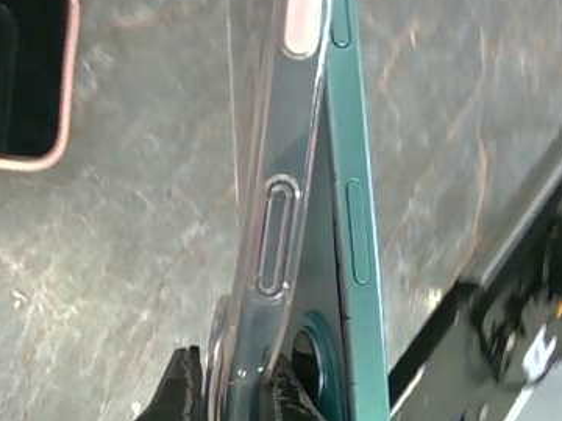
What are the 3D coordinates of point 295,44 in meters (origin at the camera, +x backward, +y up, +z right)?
(-0.116, 0.027, 0.002)

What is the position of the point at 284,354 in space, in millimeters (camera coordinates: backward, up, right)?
(-120, -26, 1)

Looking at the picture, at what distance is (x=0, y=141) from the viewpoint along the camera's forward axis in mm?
231

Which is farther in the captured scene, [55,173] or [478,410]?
[478,410]

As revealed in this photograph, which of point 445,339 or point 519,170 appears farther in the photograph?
point 519,170

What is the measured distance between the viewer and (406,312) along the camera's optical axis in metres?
0.41

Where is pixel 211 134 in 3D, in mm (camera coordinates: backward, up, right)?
(-305, 33, -31)

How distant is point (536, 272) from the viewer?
1.641 feet

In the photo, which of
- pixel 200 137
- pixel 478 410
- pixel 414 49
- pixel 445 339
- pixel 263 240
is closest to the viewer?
pixel 263 240

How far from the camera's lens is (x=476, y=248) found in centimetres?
46.4

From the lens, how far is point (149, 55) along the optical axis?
0.28 m

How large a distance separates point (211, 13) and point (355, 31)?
0.19 m

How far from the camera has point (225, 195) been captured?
1.028 ft

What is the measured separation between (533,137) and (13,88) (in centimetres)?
38.4

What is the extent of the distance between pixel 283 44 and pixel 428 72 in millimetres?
310

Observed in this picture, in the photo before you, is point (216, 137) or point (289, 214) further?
point (216, 137)

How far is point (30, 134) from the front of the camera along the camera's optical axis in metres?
0.24

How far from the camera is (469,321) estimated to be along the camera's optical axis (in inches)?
18.13

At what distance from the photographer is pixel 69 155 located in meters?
0.26

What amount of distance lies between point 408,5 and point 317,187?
30.3cm

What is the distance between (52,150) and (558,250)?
0.38 metres

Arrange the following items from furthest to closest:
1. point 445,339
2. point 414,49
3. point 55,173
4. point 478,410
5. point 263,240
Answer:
point 478,410
point 445,339
point 414,49
point 55,173
point 263,240

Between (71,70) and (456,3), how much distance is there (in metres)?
0.26
